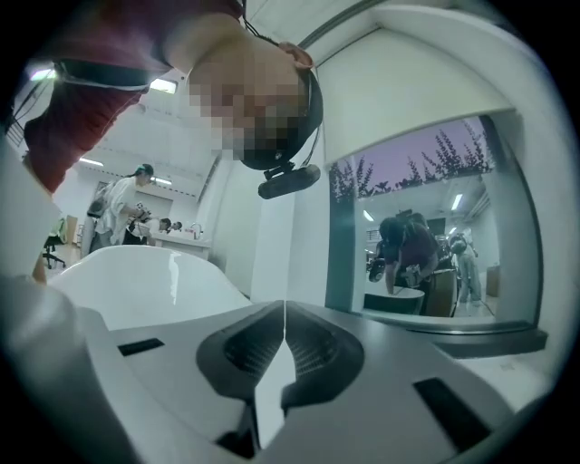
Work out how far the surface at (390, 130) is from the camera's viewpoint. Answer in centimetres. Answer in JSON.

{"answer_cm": 33.4}

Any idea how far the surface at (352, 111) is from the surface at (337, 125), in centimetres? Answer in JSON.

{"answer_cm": 9.4}

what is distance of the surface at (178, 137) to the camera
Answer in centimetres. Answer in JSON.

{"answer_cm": 204.4}

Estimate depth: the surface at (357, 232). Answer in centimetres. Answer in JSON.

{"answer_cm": 70.6}

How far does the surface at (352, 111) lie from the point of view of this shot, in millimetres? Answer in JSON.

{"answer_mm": 464}

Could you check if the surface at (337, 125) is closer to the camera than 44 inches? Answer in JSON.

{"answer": true}

